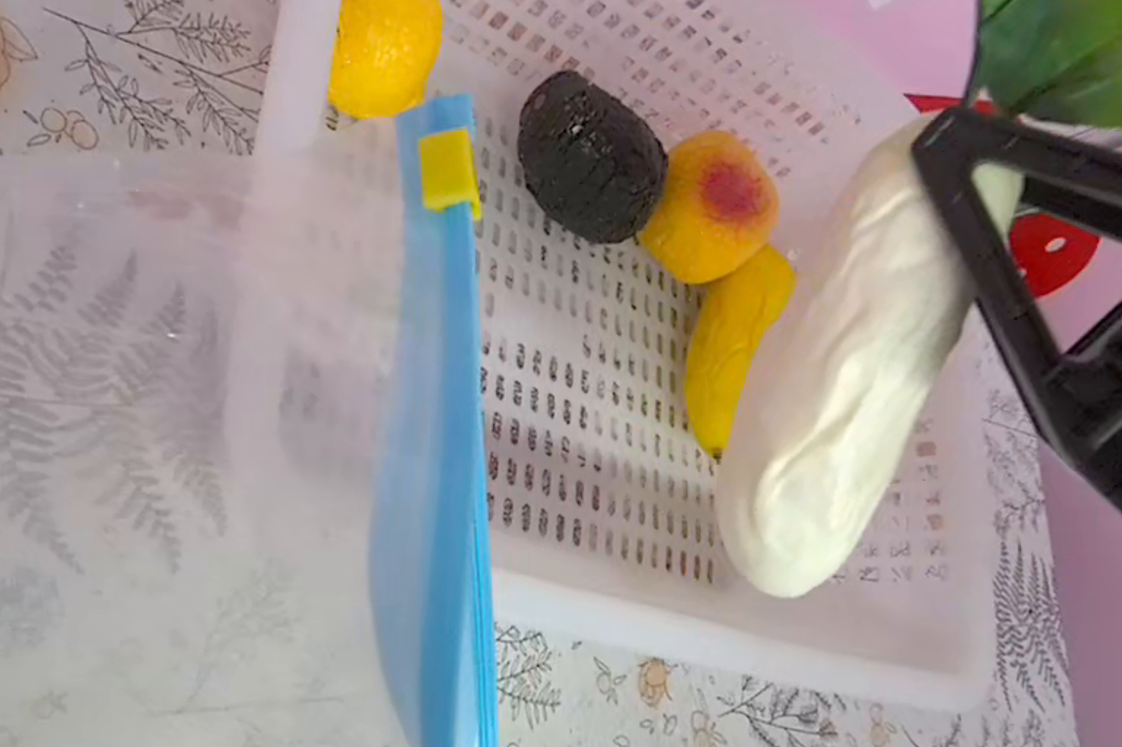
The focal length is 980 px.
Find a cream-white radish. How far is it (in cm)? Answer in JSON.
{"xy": [834, 372], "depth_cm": 25.4}
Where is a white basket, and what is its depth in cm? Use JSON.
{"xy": [680, 645], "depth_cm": 29.8}
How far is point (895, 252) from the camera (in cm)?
25.1
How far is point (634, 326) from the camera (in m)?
0.473
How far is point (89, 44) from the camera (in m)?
0.347
